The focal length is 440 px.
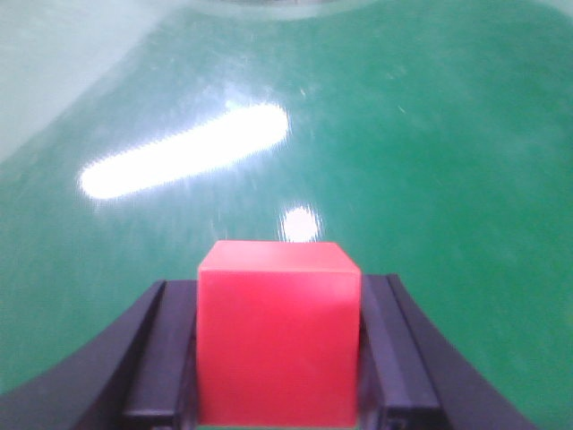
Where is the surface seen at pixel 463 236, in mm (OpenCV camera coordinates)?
(161, 33, 377)

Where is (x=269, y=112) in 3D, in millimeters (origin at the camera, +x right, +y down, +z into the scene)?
(-5, -86, 443)

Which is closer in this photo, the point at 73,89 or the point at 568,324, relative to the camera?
the point at 568,324

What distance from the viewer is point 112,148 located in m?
0.425

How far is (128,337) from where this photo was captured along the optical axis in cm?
8.6

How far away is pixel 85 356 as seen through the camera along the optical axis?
0.080 meters

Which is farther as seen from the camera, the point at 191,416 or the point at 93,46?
the point at 93,46

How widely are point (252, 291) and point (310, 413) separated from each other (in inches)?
1.25

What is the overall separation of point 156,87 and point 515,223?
36.5 cm

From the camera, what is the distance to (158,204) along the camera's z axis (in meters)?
0.397

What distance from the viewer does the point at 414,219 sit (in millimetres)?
386

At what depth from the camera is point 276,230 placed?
385 millimetres

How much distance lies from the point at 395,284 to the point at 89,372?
69mm

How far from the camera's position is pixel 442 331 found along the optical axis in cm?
34.4

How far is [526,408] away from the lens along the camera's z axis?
320 millimetres

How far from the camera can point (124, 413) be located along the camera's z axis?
0.241 feet

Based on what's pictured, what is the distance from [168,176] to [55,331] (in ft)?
0.513

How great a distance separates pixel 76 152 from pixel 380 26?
0.349m

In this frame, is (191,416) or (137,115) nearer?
(191,416)

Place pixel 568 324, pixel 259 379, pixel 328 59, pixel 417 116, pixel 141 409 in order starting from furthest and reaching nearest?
pixel 328 59
pixel 417 116
pixel 568 324
pixel 259 379
pixel 141 409

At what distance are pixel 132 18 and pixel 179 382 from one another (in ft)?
1.656

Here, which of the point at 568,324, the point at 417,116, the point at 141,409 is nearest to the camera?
the point at 141,409

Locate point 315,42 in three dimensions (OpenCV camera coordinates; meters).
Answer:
(0.046, -0.170, 0.485)
